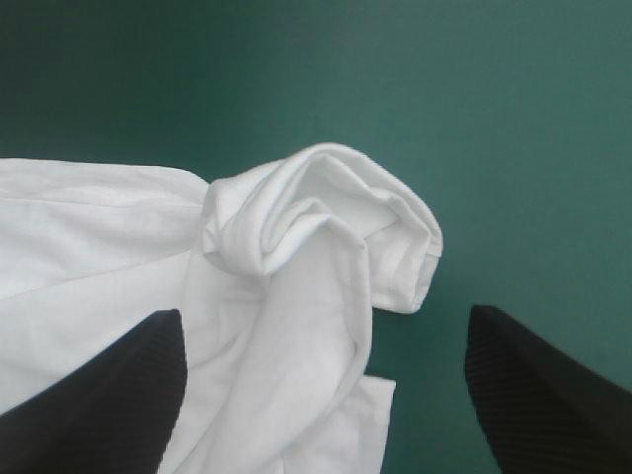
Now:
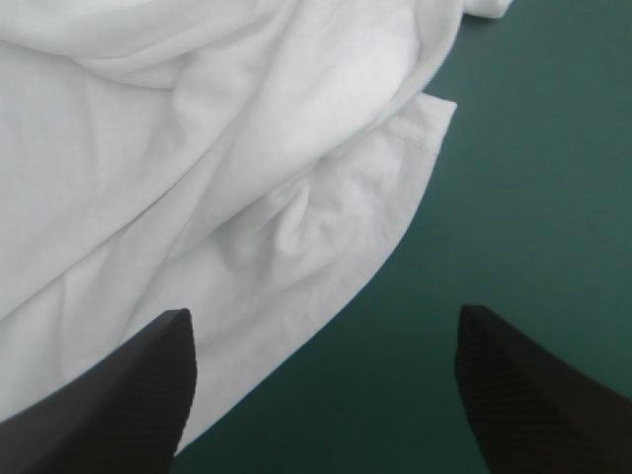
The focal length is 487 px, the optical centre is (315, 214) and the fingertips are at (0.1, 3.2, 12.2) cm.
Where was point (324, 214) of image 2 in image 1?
out of view
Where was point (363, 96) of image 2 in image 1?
[311, 394]
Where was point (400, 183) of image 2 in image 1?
[360, 451]
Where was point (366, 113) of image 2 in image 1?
[318, 403]
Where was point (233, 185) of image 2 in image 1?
[220, 472]
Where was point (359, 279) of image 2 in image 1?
out of view
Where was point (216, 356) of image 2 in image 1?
out of view
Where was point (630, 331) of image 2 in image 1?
out of view
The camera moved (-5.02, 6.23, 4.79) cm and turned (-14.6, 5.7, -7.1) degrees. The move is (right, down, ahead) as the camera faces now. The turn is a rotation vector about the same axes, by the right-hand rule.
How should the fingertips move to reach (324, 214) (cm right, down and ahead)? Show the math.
Same point in image 1: out of view, so can't triangulate
Depth by eye ≈ 19.9 cm
Right of the camera = (x − centre x) × depth ÷ focal length = (324 − 315) × 19.9 ÷ 487 = 0.4 cm
Down from the camera = (y − centre y) × depth ÷ focal length = (214 − 214) × 19.9 ÷ 487 = 0.0 cm
From the fingertips = (right, down, depth) − fingertips = (0.4, 0.0, 19.9) − (0.1, 3.2, 12.2) = (0.3, -3.2, 7.7) cm
Is that point where the fingertips would close? no
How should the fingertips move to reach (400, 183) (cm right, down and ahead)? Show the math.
Same point in image 1: (360, 451)
Lens distortion: small
Corrected for the turn = (360, 451) rotated by (14.6, -5.7, 7.1) degrees = (290, 312)
Shift in y = 312 − 183 = 129 px
Pixels from centre = 312 − 214 = 98 px
Depth = (focal length × move down − pixels from centre × move ahead) ÷ shift = (487 × 6.23 − 98 × 4.79) ÷ 129 = (3034.01 − 469.42) ÷ 129 = 2564.59 ÷ 129 = 19.9 cm
Right of the camera = (x − centre x) × depth ÷ focal length = (400 − 315) × 19.9 ÷ 487 = 3.5 cm
Down from the camera = (y − centre y) × depth ÷ focal length = (183 − 214) × 19.9 ÷ 487 = -1.3 cm
From the fingertips = (right, down, depth) − fingertips = (3.5, -1.3, 19.9) − (0.1, 3.2, 12.2) = (3.4, -4.5, 7.7) cm
Is that point where the fingertips would close? no
